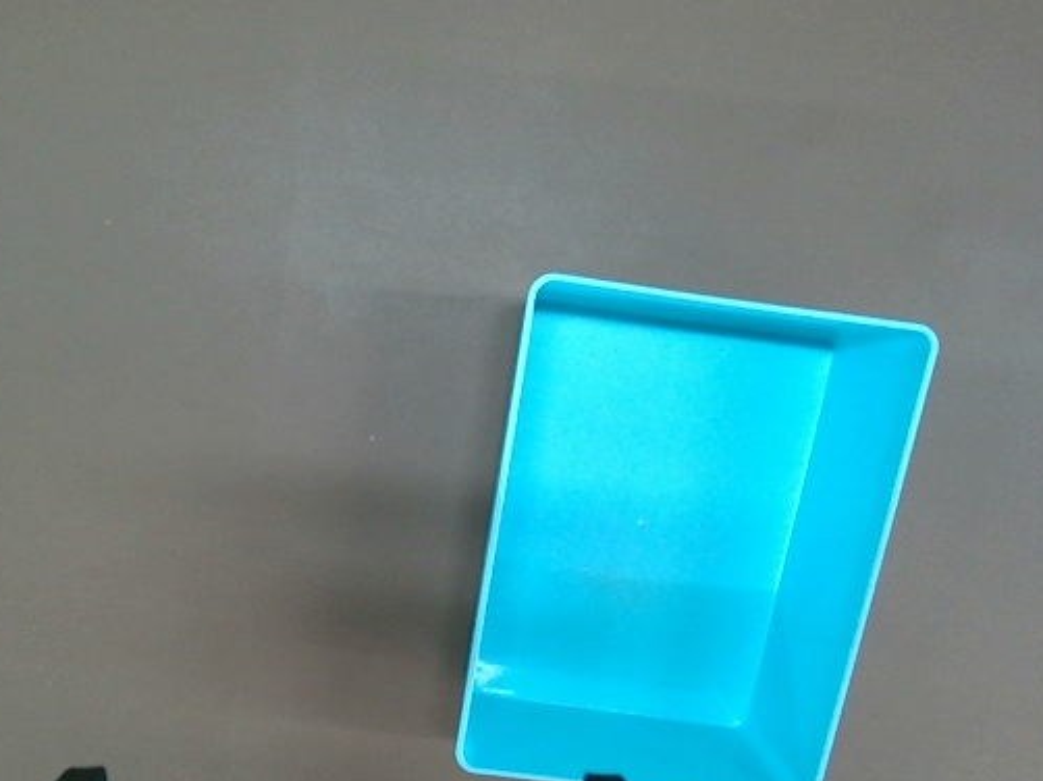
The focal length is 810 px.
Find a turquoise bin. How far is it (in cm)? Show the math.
Position in the image: (707, 447)
Edges: (492, 515), (878, 577)
Apparent size = √((878 - 492)² + (577 - 515)²) = 391 px
Actual size ≈ 25.3 cm
Depth = focal length · actual size / apparent size = 810 · 25.3 / 391 = 52.4 cm
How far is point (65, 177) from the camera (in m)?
0.55
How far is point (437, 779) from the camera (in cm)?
64.2
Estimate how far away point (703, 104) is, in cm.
53.3
